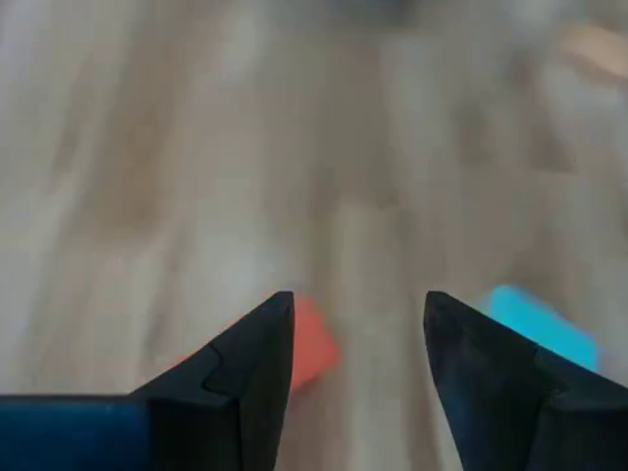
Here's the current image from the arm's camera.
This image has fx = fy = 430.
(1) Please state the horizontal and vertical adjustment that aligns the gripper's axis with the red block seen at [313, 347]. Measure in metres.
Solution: The gripper should go 0.016 m left and 0.056 m down.
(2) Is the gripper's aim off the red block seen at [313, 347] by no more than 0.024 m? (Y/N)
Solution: N.
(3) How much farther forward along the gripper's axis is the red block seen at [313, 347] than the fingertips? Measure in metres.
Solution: That'd be 0.067 m.
